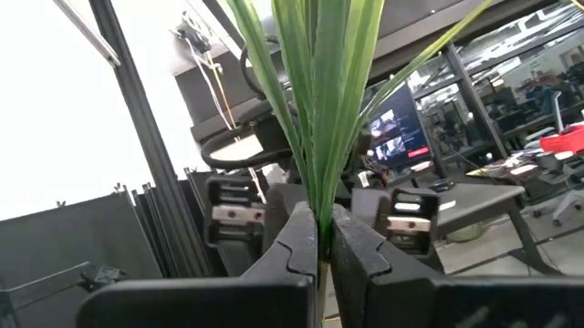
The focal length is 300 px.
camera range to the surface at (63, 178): 2.139 meters.
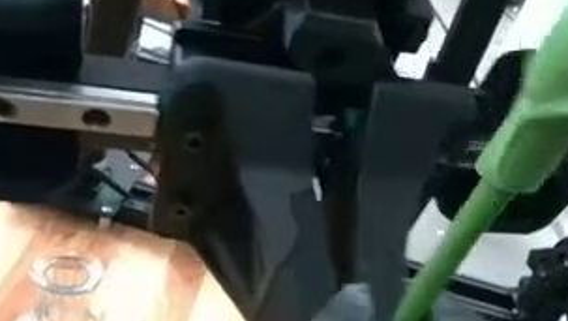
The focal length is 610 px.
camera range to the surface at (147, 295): 0.639 meters.
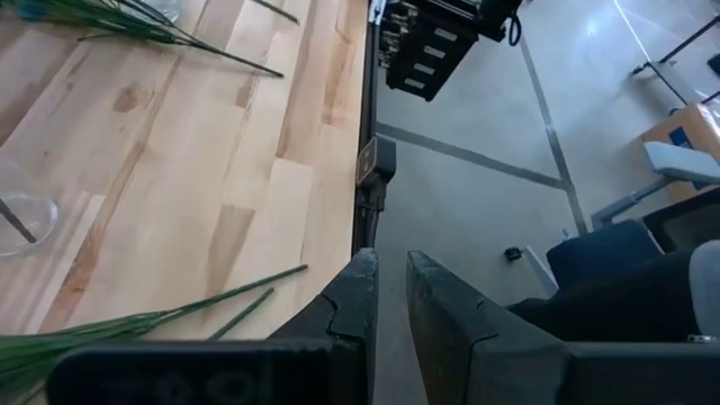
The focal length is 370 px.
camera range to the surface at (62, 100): 0.342 meters.
